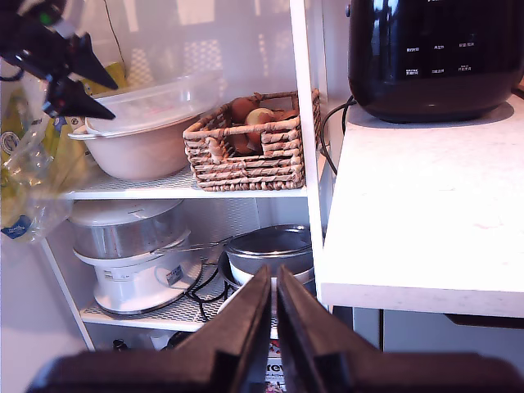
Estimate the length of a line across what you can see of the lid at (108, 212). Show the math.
Real size ≈ 18.8 cm
Opposite edges: (72, 213), (163, 212)
Size in pixels = √((163 − 72)² + (213 − 212)²) = 91 px
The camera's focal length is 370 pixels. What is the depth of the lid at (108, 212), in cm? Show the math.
Distance from the camera = focal length × real size ÷ size in pixels = 370 × 18.8 ÷ 91 = 76.4 cm
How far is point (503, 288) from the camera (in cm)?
21.2
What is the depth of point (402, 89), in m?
0.51
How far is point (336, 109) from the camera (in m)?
0.79
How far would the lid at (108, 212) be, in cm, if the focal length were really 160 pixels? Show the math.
Distance from the camera = focal length × real size ÷ size in pixels = 160 × 18.8 ÷ 91 = 33.1 cm
